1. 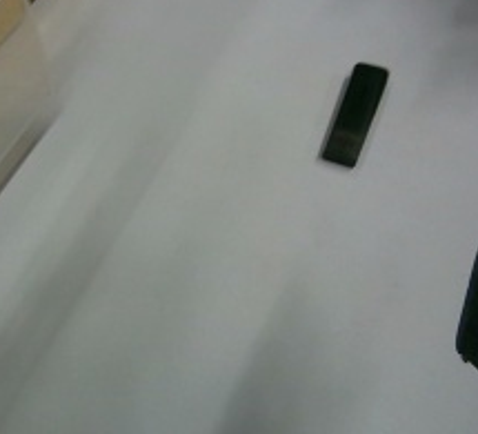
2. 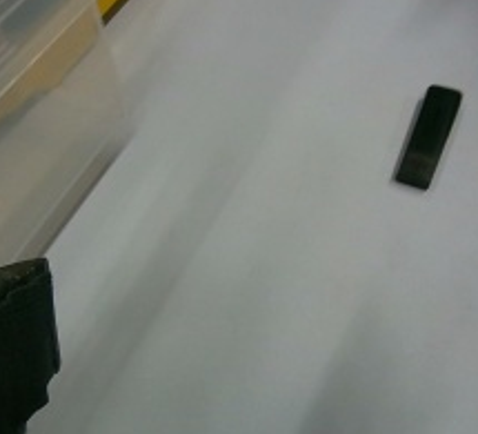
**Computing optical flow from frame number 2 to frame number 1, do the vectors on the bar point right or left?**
left

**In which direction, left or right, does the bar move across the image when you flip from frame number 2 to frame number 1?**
left

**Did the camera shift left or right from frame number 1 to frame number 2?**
left

